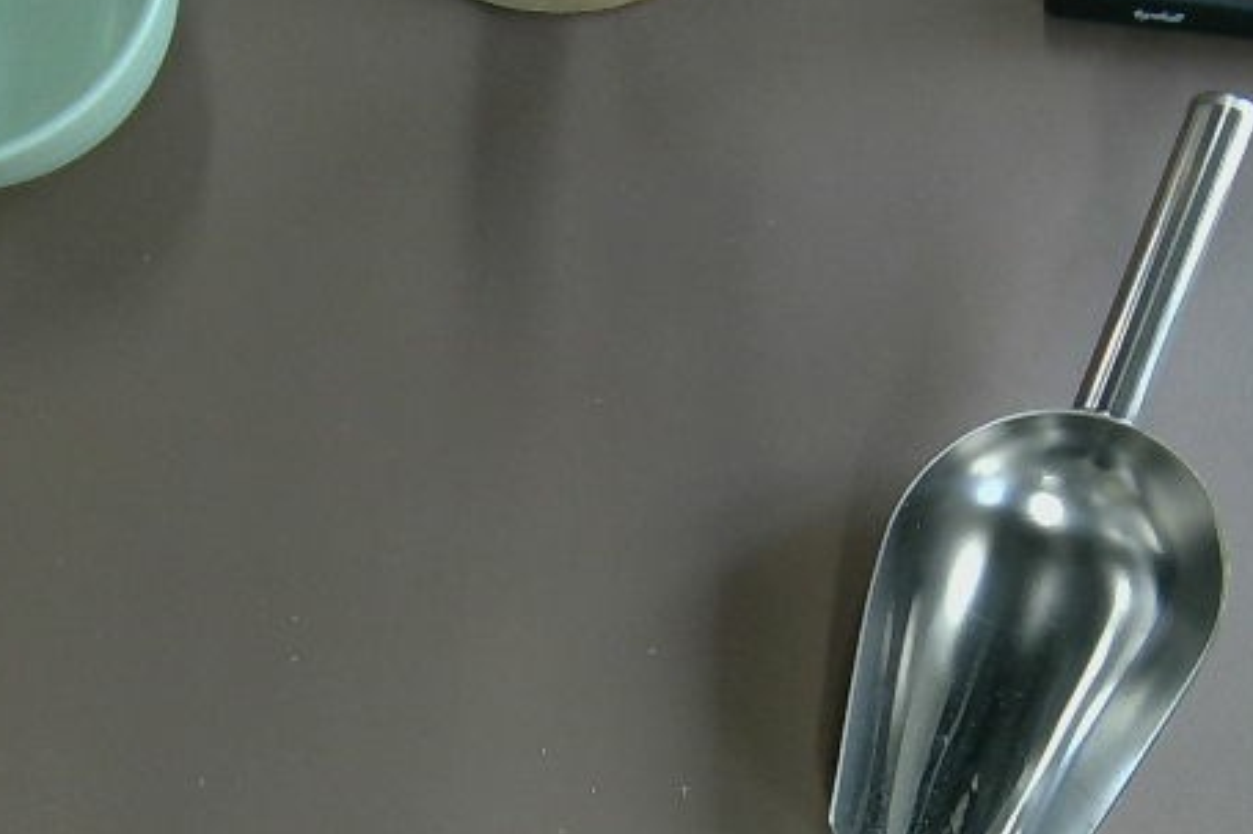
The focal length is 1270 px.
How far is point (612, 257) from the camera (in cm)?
38.9
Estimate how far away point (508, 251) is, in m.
0.387
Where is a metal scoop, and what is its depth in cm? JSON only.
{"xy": [1050, 568], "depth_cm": 37.1}
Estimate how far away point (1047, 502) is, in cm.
37.0
